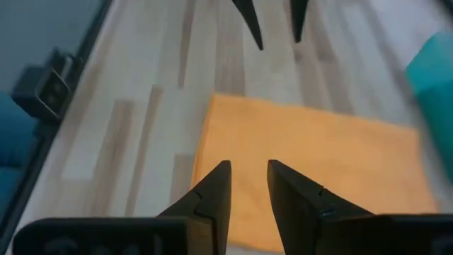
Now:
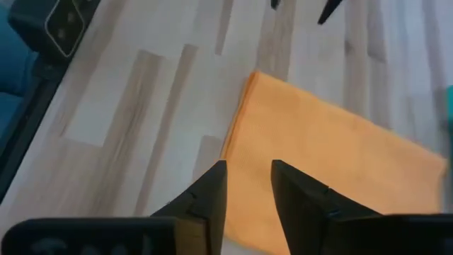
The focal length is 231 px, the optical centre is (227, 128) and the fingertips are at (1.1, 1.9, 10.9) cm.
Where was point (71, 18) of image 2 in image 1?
[58, 88]
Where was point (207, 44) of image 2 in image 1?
[170, 82]
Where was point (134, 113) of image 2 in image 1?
[115, 149]
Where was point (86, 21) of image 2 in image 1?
[71, 87]
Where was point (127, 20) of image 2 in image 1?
[104, 80]
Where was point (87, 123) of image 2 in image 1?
[78, 163]
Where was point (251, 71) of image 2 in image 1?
[211, 96]
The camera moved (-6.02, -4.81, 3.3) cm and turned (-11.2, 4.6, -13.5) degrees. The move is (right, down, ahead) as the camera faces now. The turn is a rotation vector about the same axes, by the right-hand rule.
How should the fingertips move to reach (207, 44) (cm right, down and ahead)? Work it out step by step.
In image 1: (170, 82)
Lens distortion: small
Without the rotation = (170, 82) rotated by (11.2, -4.6, 13.5) degrees = (165, 15)
Parallax in x = 165 − 207 = -42 px
Pixels from centre = 165 − 227 = -62 px
Depth = (focal length × move right − pixels from centre × move ahead) / parallax = (231 × (-6.02) − (-62) × 3.3) / (-42) = (-1390.62 − (-204.6)) / (-42) = -1186.02 / (-42) = 28.2 cm
Right of the camera = (x − centre x) × depth / focal length = (207 − 227) × 28.2 / 231 = -2.4 cm
Down from the camera = (y − centre y) × depth / focal length = (44 − 128) × 28.2 / 231 = -10.3 cm
Offset = (right, down, depth) − fingertips = (-2.4, -10.3, 28.2) − (1.1, 1.9, 10.9) = (-3.5, -12.2, 17.3) cm
If I closed now, would that point be between the fingertips? no
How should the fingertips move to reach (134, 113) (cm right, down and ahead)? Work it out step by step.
In image 1: (115, 149)
Lens distortion: small
Without the rotation = (115, 149) rotated by (11.2, -4.6, 13.5) degrees = (93, 73)
Parallax in x = 93 − 134 = -41 px
Pixels from centre = 93 − 227 = -134 px
Depth = (focal length × move right − pixels from centre × move ahead) / parallax = (231 × (-6.02) − (-134) × 3.3) / (-41) = (-1390.62 − (-442.2)) / (-41) = -948.42 / (-41) = 23.1 cm
Right of the camera = (x − centre x) × depth / focal length = (134 − 227) × 23.1 / 231 = -9.3 cm
Down from the camera = (y − centre y) × depth / focal length = (113 − 128) × 23.1 / 231 = -1.5 cm
Offset = (right, down, depth) − fingertips = (-9.3, -1.5, 23.1) − (1.1, 1.9, 10.9) = (-10.4, -3.4, 12.2) cm
If I closed now, would that point be between the fingertips? no
